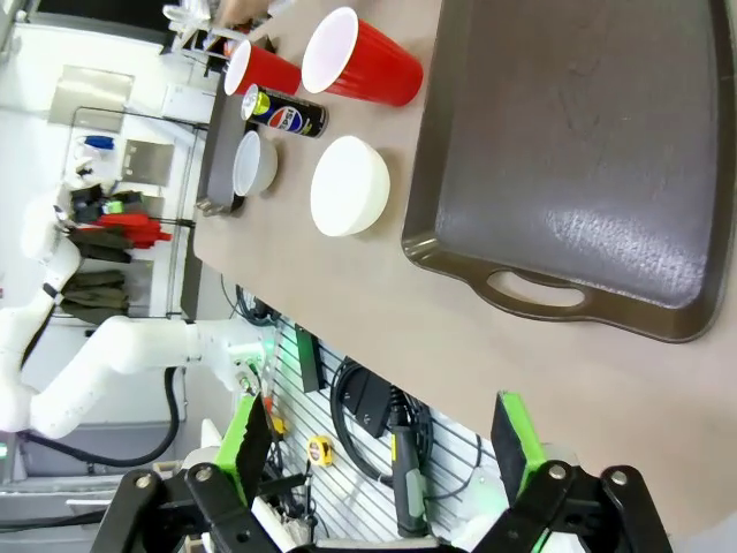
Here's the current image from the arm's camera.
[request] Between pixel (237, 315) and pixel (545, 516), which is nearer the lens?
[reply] Checking pixel (545, 516) against pixel (237, 315), the one with less depth is pixel (545, 516).
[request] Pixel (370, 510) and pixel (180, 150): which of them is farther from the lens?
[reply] Between pixel (370, 510) and pixel (180, 150), the object deeper in the scene is pixel (180, 150).
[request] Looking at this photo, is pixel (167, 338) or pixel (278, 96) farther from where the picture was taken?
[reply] Between pixel (278, 96) and pixel (167, 338), the one that lies farther from the camera is pixel (167, 338).
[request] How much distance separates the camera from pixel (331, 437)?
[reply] The distance between the camera and pixel (331, 437) comes out to 31.0 inches.
